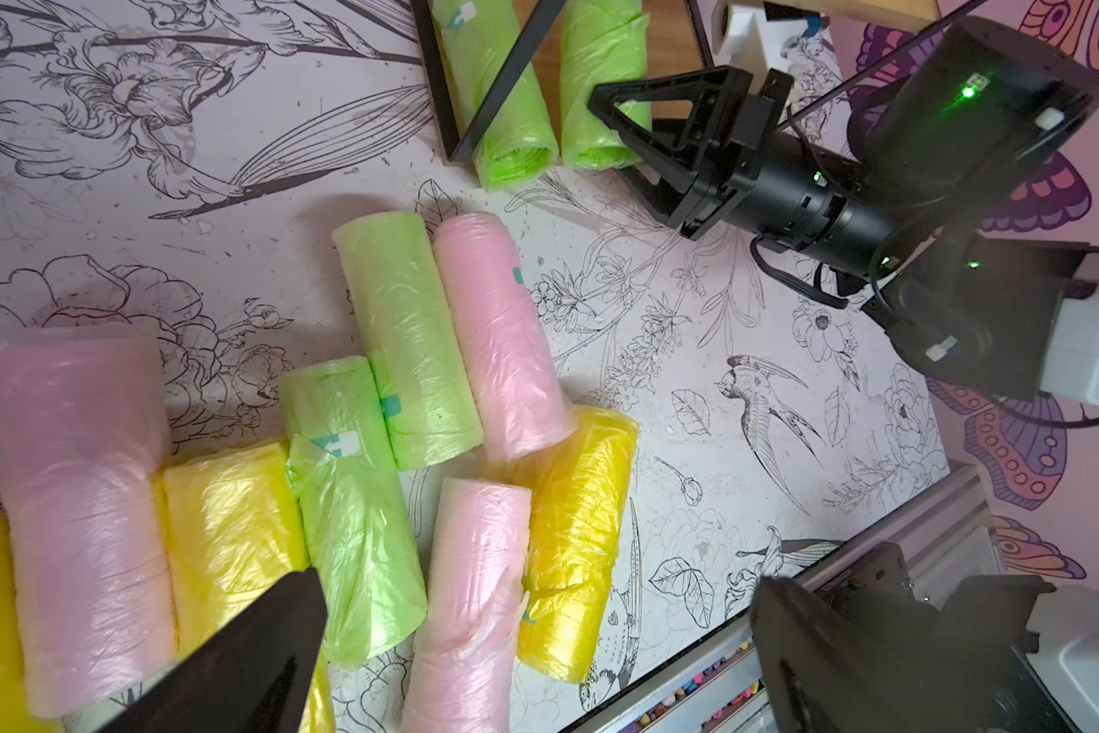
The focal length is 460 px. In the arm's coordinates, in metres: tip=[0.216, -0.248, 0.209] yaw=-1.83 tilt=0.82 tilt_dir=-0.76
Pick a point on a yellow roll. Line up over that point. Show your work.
Yellow roll: at (232, 524)
Spot straight below the gripper: (398, 515)
Gap right in the image ≈ -0.071 m
Gap up in the image ≈ 0.001 m
Image right, in the arm's axes = (cos(yaw), sin(yaw)) = (cos(-1.83), sin(-1.83)) = (-0.256, -0.967)
Image up, in the arm's axes = (-sin(yaw), cos(yaw)) = (0.967, -0.256)
Move = gap right × image right + gap up × image up = -0.071 × (-0.256, -0.967) + 0.001 × (0.967, -0.256) = (0.019, 0.068) m
New position = tip + move = (0.216, -0.248) + (0.019, 0.068) = (0.235, -0.180) m
Distance to move = √(0.019² + 0.068²) = 0.071 m
Lined up already (within 0.02 m)? 0.071 ≥ 0.02, so no
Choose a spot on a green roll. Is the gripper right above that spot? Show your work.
Green roll: at (405, 322)
Spot straight below the gripper: (398, 515)
Gap right in the image ≈ -0.003 m
Gap up in the image ≈ 0.093 m
Image right, in the arm's axes = (cos(yaw), sin(yaw)) = (cos(-1.83), sin(-1.83)) = (-0.256, -0.967)
Image up, in the arm's axes = (-sin(yaw), cos(yaw)) = (0.967, -0.256)
Move = gap right × image right + gap up × image up = -0.003 × (-0.256, -0.967) + 0.093 × (0.967, -0.256) = (0.091, -0.021) m
New position = tip + move = (0.216, -0.248) + (0.091, -0.021) = (0.307, -0.269) m
Distance to move = √(0.091² + (-0.021)²) = 0.093 m
Lined up (within 0.02 m)? 0.093 ≥ 0.02, so no
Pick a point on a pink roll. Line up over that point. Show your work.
Pink roll: at (78, 419)
Spot straight below the gripper: (398, 515)
Gap right in the image ≈ -0.128 m
Gap up in the image ≈ 0.042 m
Image right, in the arm's axes = (cos(yaw), sin(yaw)) = (cos(-1.83), sin(-1.83)) = (-0.256, -0.967)
Image up, in the arm's axes = (-sin(yaw), cos(yaw)) = (0.967, -0.256)
Move = gap right × image right + gap up × image up = -0.128 × (-0.256, -0.967) + 0.042 × (0.967, -0.256) = (0.073, 0.113) m
New position = tip + move = (0.216, -0.248) + (0.073, 0.113) = (0.289, -0.135) m
Distance to move = √(0.073² + 0.113²) = 0.135 m
Lined up already (within 0.02 m)? 0.135 ≥ 0.02, so no
